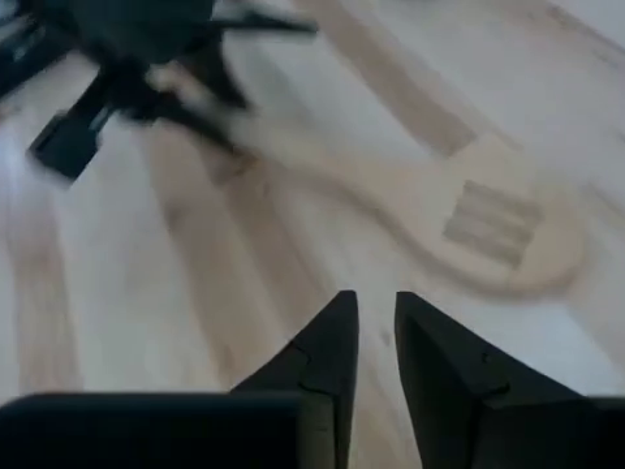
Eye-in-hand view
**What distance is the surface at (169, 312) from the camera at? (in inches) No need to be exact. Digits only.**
11

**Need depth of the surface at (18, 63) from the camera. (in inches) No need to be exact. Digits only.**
18

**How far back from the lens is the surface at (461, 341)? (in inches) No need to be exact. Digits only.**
3

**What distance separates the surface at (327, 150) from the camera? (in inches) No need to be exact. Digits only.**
11

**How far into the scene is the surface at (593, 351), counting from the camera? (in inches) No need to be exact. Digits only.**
7

